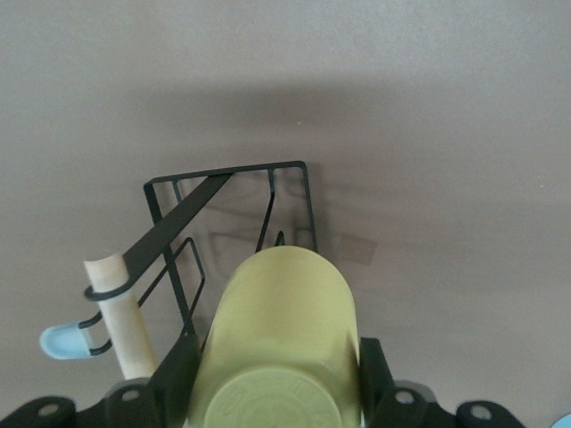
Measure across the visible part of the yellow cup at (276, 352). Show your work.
Actual size ≈ 5.6 cm
Endpoints: (203, 352), (359, 352)
Size in the image = 359 − 203 = 156 px
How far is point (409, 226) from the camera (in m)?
0.325
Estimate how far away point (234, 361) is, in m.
0.125
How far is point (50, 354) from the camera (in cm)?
20.3
